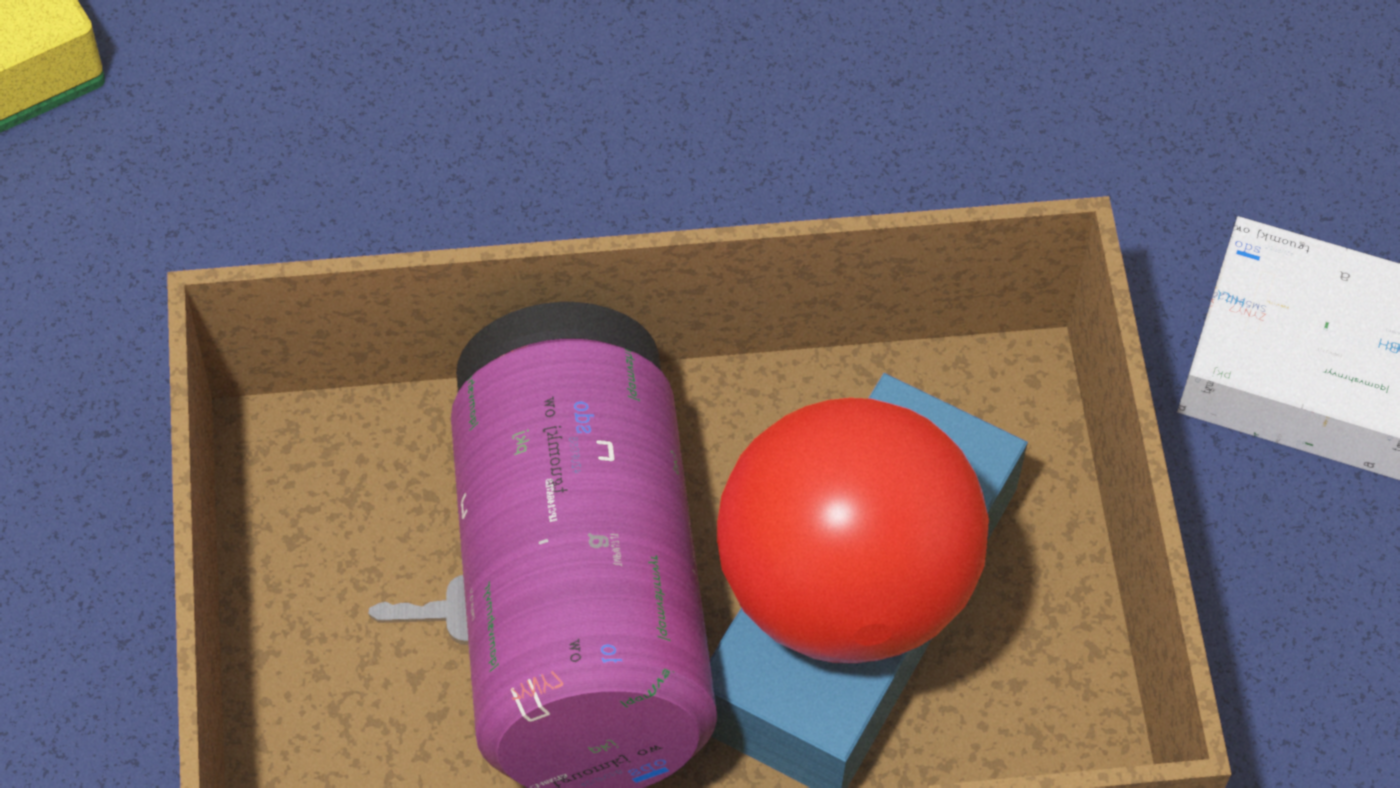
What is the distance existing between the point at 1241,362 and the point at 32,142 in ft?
1.395

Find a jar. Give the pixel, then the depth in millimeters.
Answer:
[577,553], 882 millimeters

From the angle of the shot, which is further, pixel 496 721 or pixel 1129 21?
pixel 1129 21

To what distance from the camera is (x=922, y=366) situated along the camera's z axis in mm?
1012

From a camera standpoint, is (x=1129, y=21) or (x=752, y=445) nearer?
(x=752, y=445)

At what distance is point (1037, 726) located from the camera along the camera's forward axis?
948 millimetres

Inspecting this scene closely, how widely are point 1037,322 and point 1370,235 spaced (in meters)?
0.127

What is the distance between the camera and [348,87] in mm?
1068

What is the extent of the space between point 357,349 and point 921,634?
8.72 inches

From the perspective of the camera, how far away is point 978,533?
0.878m

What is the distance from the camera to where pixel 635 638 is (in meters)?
0.867

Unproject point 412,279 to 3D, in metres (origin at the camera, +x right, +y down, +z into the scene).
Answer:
(-0.091, -0.036, 0.949)

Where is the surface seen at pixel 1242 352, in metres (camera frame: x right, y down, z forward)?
(0.179, -0.014, 0.990)

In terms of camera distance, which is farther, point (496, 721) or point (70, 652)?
point (70, 652)

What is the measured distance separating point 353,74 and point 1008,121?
23.4 centimetres

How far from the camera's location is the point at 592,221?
1042 mm

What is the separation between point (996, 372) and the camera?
1.012m

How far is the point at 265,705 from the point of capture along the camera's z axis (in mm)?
946
